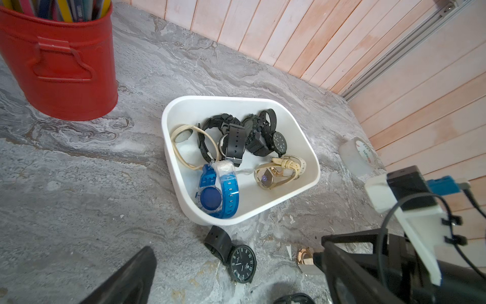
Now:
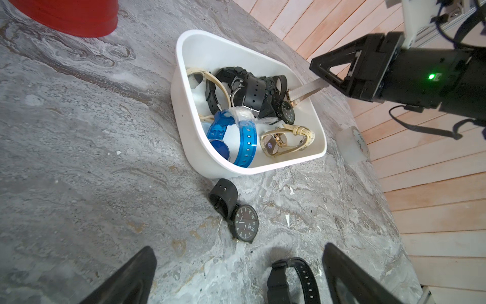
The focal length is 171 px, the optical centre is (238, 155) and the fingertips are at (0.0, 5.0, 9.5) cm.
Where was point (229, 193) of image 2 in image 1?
[220, 241]
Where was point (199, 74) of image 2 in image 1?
[189, 129]
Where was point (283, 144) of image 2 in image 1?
[278, 173]
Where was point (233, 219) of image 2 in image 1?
[229, 262]
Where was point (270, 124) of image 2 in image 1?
[263, 156]
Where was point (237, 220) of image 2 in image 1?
[233, 262]
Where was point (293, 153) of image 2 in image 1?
[287, 184]
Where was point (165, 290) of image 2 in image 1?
out of view
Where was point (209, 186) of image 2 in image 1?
[205, 231]
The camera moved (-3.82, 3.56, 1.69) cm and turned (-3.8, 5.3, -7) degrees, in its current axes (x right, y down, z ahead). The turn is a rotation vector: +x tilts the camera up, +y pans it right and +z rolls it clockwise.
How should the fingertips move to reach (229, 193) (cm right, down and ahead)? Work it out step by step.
Same point in image 1: (220, 241)
Lens distortion: small
Corrected for the turn = (220, 241) rotated by (3.8, -5.3, 7) degrees = (195, 225)
Shift in x = 195 - 229 = -34 px
Pixels from centre = 195 - 238 = -43 px
Depth = (focal length * move right - pixels from centre * move ahead) / shift = (171 * (-3.82) - (-43) * 1.69) / (-34) = (-653.22 - (-72.67)) / (-34) = -580.55 / (-34) = 17.1 cm
Right of the camera ≈ -1.0 cm
Down from the camera ≈ 3.6 cm
Offset = (right, down, depth) - fingertips = (-1.0, 3.6, 17.1) - (0.0, 5.0, 9.5) = (-1.0, -1.4, 7.6) cm
Is that point where the fingertips would close? no
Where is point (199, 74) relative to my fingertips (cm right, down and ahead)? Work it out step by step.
Same point in image 1: (189, 129)
Lens distortion: small, but non-square pixels can throw off triangulation
Estimated depth ≈ 21.7 cm
Right of the camera ≈ -5.1 cm
Down from the camera ≈ -9.7 cm
Offset = (right, down, depth) - fingertips = (-5.1, -9.7, 21.7) - (0.0, 5.0, 9.5) = (-5.1, -14.7, 12.2) cm
Is that point where the fingertips would close? no
